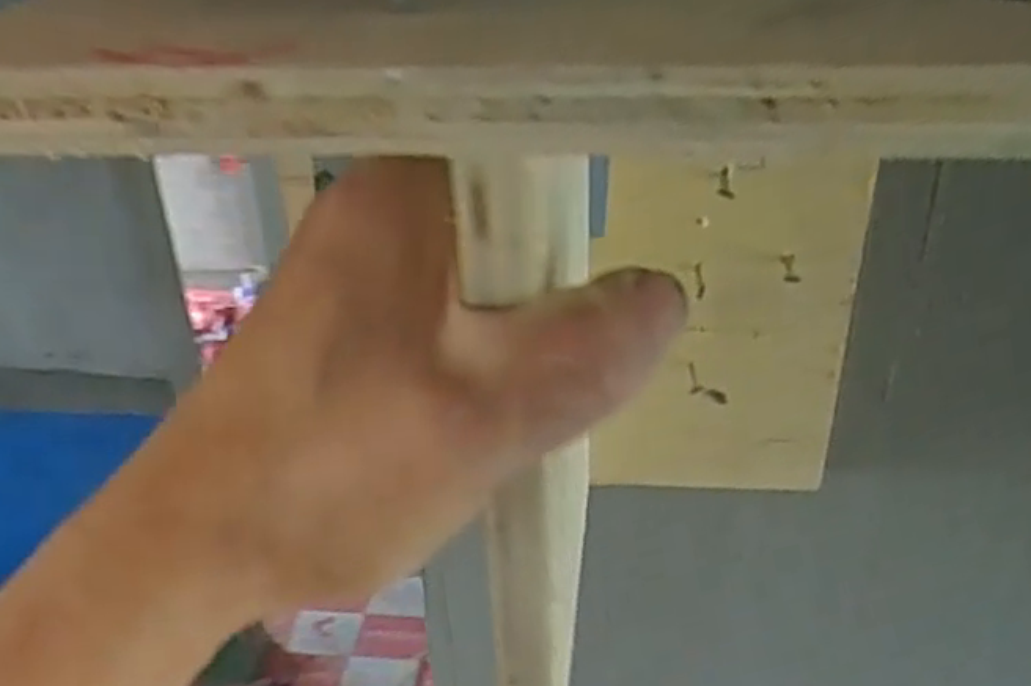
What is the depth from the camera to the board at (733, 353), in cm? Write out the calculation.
Edges: (742, 164), (742, 491)
Actual size parallel to the image plane ≈ 11.8 cm
Size in the image = 491 - 164 = 327 px
Focal length ≈ 980 px
Distance = focal length × actual size / size in the image = 980 × 11.8 / 327 = 35.4 cm
